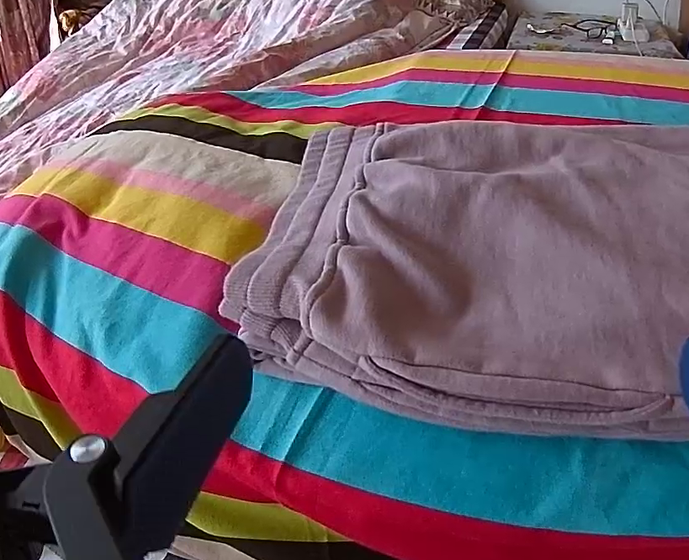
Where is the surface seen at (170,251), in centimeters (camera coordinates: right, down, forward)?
(-13.3, -1.7, 38.0)

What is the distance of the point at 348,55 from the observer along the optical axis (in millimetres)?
1105

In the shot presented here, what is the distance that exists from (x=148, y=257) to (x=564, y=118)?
1.307 feet

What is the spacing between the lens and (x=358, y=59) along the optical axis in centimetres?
109.5

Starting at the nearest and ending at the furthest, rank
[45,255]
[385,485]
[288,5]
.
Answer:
[385,485] < [45,255] < [288,5]

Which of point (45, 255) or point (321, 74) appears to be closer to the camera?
point (45, 255)

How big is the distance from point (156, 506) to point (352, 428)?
0.636 feet

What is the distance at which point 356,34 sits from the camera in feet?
3.929

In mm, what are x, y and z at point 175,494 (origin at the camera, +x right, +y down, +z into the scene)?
(-32, 39, 86)

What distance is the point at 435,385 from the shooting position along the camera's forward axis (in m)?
0.226

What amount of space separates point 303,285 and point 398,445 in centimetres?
9.3

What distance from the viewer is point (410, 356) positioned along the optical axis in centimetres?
23.0

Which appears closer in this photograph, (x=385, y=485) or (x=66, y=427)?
(x=385, y=485)

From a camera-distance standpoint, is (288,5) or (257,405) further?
(288,5)

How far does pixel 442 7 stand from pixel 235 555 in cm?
149.6

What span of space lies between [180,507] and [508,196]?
0.250 m

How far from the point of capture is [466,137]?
336 millimetres

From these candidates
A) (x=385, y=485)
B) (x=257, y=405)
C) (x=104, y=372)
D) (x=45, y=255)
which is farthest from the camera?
(x=45, y=255)

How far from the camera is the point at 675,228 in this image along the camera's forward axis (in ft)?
0.844

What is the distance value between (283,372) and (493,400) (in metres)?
0.123

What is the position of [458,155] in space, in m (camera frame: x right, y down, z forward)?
(0.074, -0.082, 0.328)

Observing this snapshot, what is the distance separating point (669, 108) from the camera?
437mm

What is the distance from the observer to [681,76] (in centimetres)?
48.8
